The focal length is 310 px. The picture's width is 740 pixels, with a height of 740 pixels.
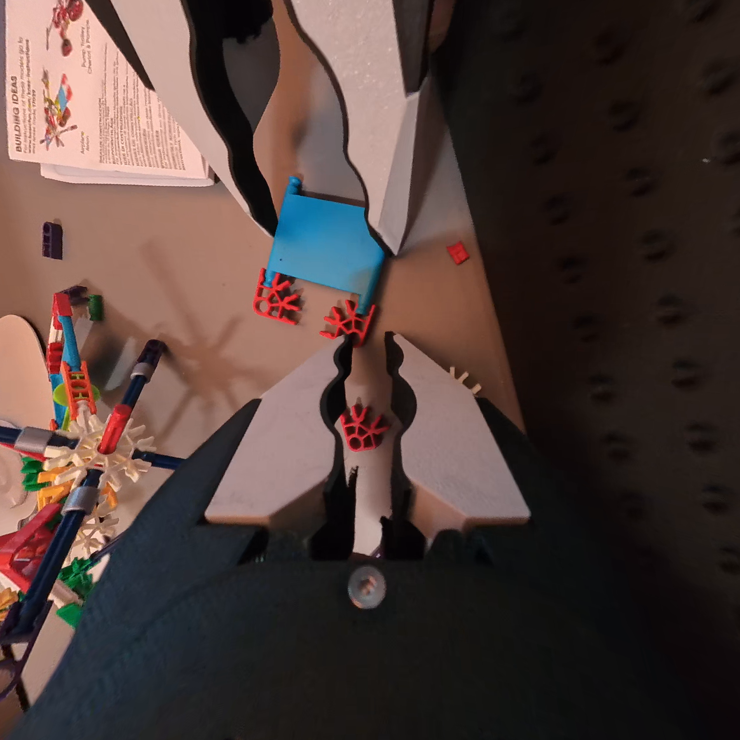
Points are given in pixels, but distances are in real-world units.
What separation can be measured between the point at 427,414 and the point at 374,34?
3.73 inches

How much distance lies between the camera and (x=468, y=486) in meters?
0.069

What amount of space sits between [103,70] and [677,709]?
0.300 meters

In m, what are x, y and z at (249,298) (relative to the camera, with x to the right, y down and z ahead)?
(-0.067, -0.041, 0.177)

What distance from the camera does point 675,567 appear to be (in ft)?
0.364

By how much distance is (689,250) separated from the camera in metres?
0.100

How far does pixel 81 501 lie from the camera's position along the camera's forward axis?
0.404 feet

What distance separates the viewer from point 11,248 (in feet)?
0.771

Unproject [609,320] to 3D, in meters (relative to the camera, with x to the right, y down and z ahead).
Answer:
(0.084, -0.017, 0.109)

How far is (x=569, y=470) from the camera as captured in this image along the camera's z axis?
12.2 centimetres

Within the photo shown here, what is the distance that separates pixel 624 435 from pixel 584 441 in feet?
0.041

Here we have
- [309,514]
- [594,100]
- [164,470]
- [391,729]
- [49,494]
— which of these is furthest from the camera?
[164,470]

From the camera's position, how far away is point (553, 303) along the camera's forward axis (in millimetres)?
115

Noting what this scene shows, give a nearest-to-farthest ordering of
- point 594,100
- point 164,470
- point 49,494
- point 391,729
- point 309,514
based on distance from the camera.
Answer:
point 391,729, point 309,514, point 594,100, point 49,494, point 164,470

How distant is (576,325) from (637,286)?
21mm

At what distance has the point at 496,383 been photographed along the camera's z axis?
0.465 ft

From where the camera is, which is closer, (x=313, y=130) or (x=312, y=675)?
(x=312, y=675)

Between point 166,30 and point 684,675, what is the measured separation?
271mm

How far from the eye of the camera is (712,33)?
0.092 meters

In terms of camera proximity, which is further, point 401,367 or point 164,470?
point 164,470

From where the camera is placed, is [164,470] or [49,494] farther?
[164,470]

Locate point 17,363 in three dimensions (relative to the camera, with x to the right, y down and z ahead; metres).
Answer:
(-0.273, -0.005, 0.245)

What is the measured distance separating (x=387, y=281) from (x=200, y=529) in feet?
0.406
